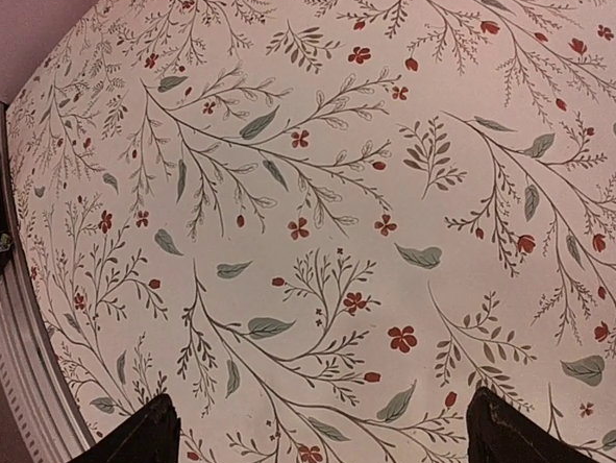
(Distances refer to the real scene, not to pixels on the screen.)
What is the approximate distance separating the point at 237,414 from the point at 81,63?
427mm

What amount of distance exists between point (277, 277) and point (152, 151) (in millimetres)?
156

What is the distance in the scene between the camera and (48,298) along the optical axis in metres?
0.286

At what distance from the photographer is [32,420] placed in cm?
26.9

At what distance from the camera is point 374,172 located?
219 mm

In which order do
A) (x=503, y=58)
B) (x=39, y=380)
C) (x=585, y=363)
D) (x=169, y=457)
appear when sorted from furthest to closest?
(x=39, y=380)
(x=503, y=58)
(x=585, y=363)
(x=169, y=457)

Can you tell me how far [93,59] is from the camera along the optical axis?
33.9 centimetres

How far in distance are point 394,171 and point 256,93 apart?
0.401 feet

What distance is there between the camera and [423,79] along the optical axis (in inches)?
8.71

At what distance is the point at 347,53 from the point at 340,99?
0.042 metres

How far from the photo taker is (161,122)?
27.9 centimetres

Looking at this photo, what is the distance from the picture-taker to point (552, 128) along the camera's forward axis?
19.0 centimetres

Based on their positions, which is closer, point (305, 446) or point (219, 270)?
point (305, 446)

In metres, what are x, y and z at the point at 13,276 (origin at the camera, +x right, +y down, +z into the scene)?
(-0.343, 0.052, 0.312)

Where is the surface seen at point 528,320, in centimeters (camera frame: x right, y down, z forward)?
(12.9, 5.2, 17.6)

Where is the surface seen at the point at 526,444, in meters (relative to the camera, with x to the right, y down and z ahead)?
(0.048, 0.047, 0.058)

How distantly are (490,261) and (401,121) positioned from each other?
10.5 cm

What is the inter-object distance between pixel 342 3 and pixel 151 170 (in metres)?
0.210

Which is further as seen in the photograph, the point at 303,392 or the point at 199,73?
the point at 199,73

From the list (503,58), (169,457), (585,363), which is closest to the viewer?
(169,457)

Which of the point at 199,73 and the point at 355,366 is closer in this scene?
the point at 355,366

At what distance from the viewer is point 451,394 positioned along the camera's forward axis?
0.594ft

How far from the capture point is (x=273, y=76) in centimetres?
25.5
